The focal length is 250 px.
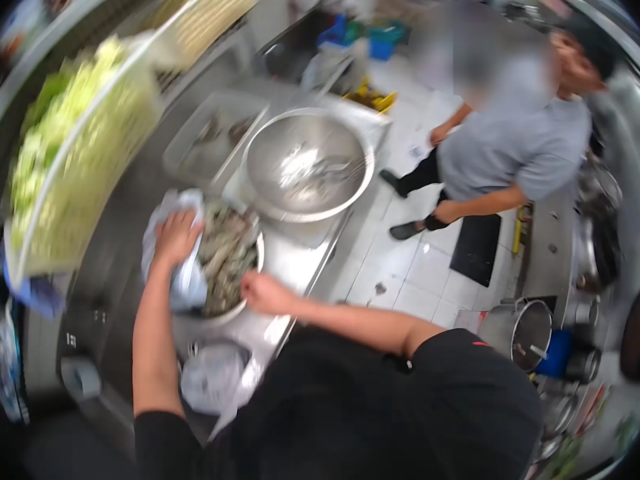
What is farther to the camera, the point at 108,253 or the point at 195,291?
the point at 108,253

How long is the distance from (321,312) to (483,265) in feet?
5.458

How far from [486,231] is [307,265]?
157.8cm

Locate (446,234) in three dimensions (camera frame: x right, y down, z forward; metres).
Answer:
(0.900, -0.036, 1.581)

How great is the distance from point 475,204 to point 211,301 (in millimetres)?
860

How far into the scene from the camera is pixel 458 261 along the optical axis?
1.546 m

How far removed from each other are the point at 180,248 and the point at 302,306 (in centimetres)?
28.4

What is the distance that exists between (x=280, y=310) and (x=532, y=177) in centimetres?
72.3

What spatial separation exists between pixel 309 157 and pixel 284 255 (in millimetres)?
312

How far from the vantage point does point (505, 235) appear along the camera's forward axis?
1559mm

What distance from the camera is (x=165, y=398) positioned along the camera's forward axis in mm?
256

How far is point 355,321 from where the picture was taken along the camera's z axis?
0.428m

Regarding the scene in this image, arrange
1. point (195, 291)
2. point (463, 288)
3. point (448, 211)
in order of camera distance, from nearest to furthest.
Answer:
point (195, 291) < point (448, 211) < point (463, 288)

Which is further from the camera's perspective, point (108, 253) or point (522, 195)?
point (108, 253)

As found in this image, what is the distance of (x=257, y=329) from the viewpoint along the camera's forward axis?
614 millimetres

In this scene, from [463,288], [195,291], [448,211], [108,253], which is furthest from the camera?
[463,288]

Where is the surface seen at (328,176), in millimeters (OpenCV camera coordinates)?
(25, -184, 694)

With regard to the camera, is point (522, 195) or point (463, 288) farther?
point (463, 288)

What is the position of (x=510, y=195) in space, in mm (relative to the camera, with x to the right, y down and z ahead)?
(583, -130, 574)

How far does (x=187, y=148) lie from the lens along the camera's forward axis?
72.9 cm

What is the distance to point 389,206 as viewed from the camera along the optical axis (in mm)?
1606

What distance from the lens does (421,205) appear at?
5.284 ft

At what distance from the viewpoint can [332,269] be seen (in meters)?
1.454
